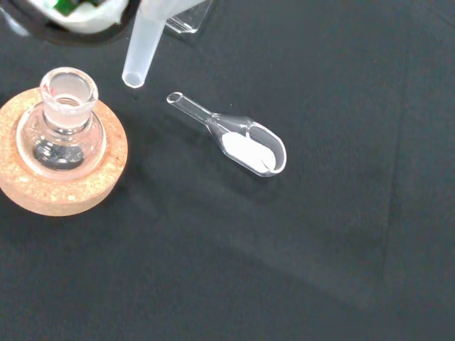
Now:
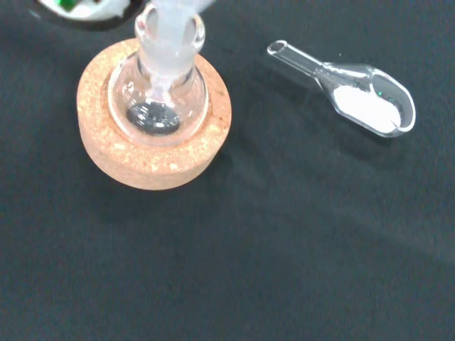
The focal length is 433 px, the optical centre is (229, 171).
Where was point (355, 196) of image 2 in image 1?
[234, 225]
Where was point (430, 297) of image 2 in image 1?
[289, 309]
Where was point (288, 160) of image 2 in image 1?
[180, 193]
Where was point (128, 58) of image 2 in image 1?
[36, 106]
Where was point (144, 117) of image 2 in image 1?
[48, 154]
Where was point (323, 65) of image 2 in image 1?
[212, 114]
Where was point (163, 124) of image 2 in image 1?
[65, 160]
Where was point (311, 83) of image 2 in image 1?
[203, 128]
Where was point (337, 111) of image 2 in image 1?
[224, 152]
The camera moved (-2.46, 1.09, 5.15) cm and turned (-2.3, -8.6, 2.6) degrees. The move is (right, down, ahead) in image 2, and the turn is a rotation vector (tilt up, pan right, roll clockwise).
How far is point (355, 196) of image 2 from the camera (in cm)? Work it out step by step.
In image 1: (234, 225)
Lens distortion: small
With the camera's turn undone = (234, 225) rotated by (2.3, 8.6, -2.6) degrees = (302, 206)
Disparity in x = 302 - 355 = -53 px
Pixels from centre = 302 - 229 = 73 px
Depth = (focal length * move right - pixels from centre * move ahead) / disparity = (433 * (-2.46) - 73 * 5.15) / (-53) = (-1065.18 - 375.95) / (-53) = -1441.13 / (-53) = 27.2 cm
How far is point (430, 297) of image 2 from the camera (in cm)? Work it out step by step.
In image 1: (289, 309)
Lens distortion: small
With the camera's turn undone = (289, 309) rotated by (2.3, 8.6, -2.6) degrees = (362, 290)
Disparity in x = 362 - 430 = -68 px
Pixels from centre = 362 - 229 = 133 px
Depth = (focal length * move right - pixels from centre * move ahead) / disparity = (433 * (-2.46) - 133 * 5.15) / (-68) = (-1065.18 - 684.95) / (-68) = -1750.13 / (-68) = 25.7 cm
